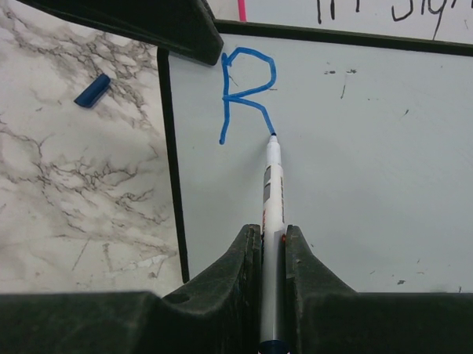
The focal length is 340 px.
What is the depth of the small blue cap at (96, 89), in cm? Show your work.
Physical span: about 4.1 cm
Edge pixels: (80, 105), (109, 77)
Apparent span = sqrt((109 - 80)^2 + (105 - 77)^2) = 40 px
Depth = focal length * physical span / apparent span = 340 * 4.1 / 40 = 34.8 cm
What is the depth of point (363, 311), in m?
0.03
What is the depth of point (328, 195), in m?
0.23
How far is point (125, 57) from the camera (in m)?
0.37
